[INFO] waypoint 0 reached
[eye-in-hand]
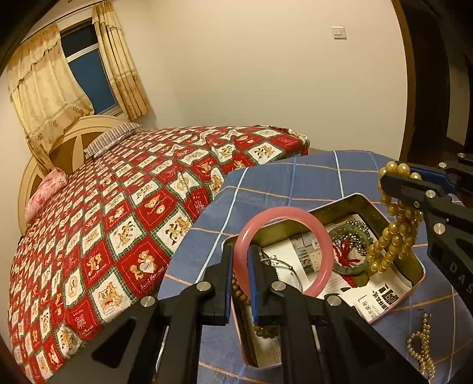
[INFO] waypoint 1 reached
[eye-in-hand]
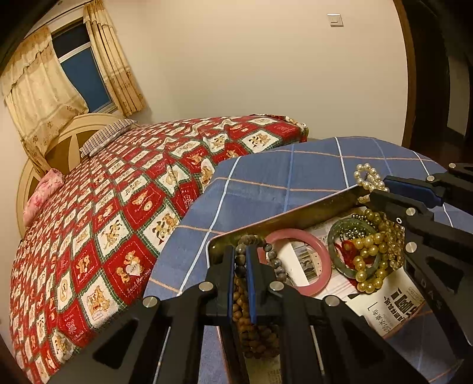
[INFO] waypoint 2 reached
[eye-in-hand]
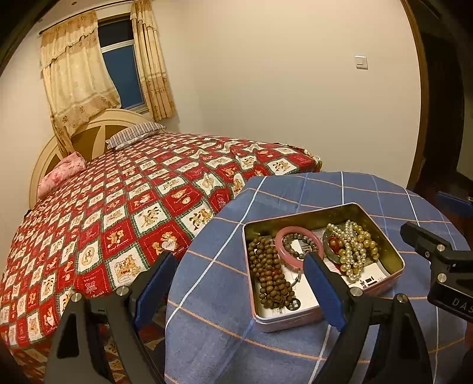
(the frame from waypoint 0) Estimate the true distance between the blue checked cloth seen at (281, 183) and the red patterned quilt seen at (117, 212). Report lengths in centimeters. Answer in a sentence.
The actual distance between the blue checked cloth seen at (281, 183) and the red patterned quilt seen at (117, 212) is close to 38.6 centimetres.

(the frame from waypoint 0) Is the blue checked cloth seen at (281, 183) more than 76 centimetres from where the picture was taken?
No.

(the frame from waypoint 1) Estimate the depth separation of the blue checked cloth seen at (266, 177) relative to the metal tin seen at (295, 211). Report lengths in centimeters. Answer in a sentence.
The blue checked cloth seen at (266, 177) sits deeper in the scene than the metal tin seen at (295, 211), by 9.9 centimetres.

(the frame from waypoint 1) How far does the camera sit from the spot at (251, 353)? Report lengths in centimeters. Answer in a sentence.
From where the picture was taken, the spot at (251, 353) is about 10.6 centimetres away.

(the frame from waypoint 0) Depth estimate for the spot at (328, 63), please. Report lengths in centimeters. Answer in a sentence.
The camera is separated from the spot at (328, 63) by 81.8 centimetres.

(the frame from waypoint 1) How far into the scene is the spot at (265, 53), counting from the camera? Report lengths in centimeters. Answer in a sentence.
The z-distance from the camera to the spot at (265, 53) is 100.4 centimetres.

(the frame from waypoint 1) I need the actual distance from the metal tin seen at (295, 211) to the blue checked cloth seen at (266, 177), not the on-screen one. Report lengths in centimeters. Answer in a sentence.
Going straight from the metal tin seen at (295, 211) to the blue checked cloth seen at (266, 177) covers 11.1 centimetres.

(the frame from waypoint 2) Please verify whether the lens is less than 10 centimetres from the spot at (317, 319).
No.

